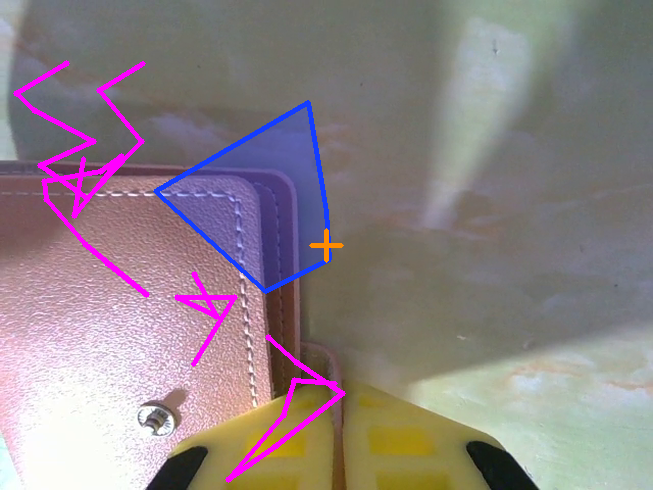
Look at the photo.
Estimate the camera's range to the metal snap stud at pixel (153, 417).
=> The depth is 3.3 in.
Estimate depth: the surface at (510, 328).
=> I'd estimate 3.3 in.
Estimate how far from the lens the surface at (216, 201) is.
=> The camera is 2.6 in from the surface at (216, 201).
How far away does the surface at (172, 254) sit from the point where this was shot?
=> It's about 2.8 in away.
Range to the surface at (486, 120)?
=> Roughly 2.8 in.
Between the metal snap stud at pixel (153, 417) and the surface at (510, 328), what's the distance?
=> My estimate is 3.1 in.
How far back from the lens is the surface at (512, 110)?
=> About 2.7 in from the camera.
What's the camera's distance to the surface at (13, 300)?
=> Its depth is about 3.0 in.
